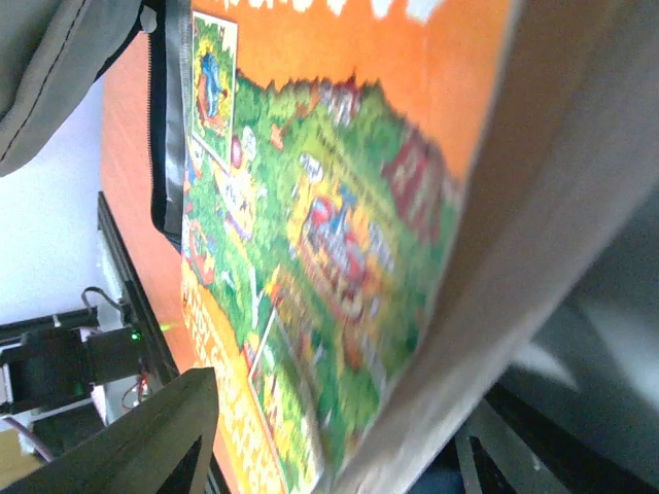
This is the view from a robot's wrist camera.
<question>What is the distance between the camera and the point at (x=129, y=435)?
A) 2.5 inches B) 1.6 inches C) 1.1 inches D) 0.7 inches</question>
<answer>A)</answer>
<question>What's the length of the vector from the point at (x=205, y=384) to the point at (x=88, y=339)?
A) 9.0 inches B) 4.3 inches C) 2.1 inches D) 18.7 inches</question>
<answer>D)</answer>
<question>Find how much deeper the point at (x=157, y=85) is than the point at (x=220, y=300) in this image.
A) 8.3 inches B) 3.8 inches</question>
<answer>B)</answer>
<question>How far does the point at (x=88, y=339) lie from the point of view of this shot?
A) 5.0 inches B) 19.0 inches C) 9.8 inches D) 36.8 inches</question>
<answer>B)</answer>
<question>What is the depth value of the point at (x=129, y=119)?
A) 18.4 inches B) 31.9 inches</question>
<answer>A)</answer>
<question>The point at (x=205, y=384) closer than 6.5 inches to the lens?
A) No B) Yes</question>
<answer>B)</answer>
